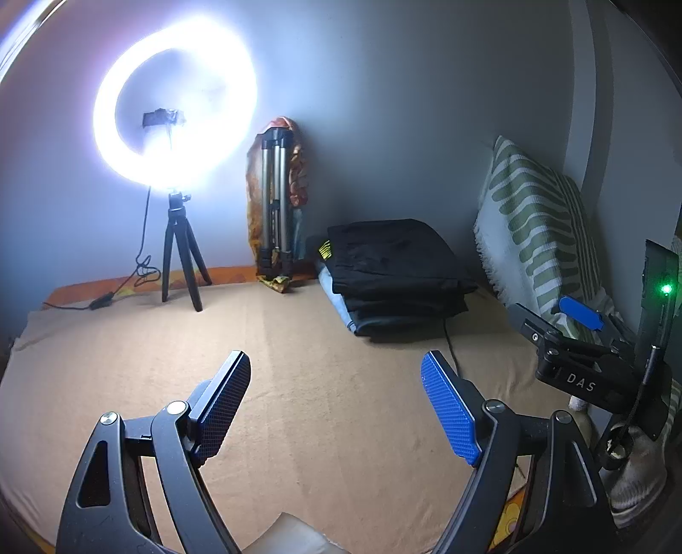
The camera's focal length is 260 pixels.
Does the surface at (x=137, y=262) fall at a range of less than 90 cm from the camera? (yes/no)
yes
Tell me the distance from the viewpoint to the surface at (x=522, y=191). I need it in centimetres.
48.0 cm
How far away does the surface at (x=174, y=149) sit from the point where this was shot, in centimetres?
33.8 cm
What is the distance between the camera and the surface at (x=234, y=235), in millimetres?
495 mm
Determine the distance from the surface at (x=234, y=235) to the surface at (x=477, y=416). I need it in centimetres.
51.4 cm
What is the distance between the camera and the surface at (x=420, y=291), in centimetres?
37.2 cm
